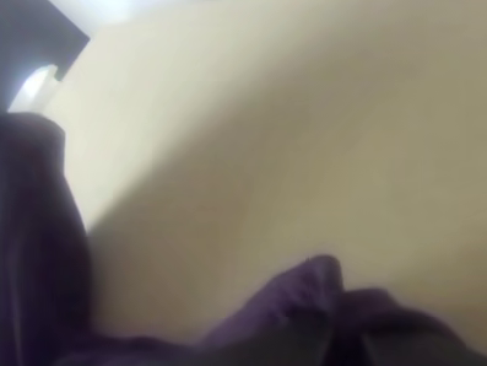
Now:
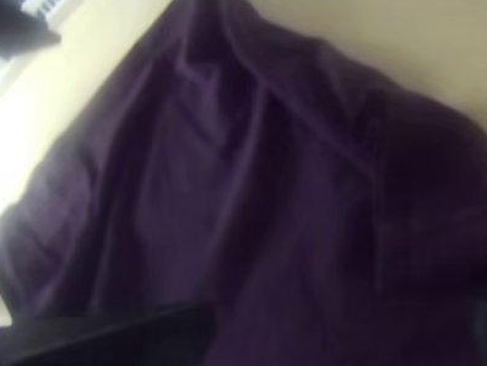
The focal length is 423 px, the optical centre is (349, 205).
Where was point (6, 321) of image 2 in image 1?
out of view
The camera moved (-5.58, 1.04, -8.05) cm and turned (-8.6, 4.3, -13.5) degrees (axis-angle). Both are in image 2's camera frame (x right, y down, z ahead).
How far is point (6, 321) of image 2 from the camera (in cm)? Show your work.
Same point in image 1: out of view, so can't triangulate
Estimated depth ≈ 34.2 cm
